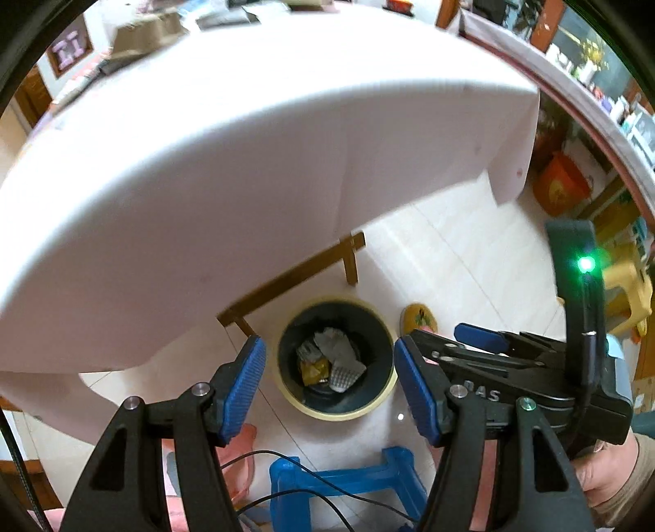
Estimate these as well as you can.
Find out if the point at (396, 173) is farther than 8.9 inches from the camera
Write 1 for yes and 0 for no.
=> 0
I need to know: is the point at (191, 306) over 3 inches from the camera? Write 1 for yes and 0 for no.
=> 1
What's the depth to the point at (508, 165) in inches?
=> ~11.3 inches
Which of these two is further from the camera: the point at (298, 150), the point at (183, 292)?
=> the point at (183, 292)
